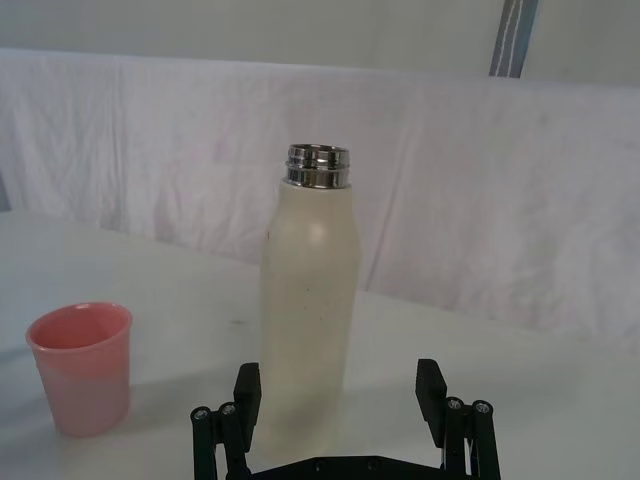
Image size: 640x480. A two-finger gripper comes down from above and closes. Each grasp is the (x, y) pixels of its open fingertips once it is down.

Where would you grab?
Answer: [[12, 373], [148, 343]]

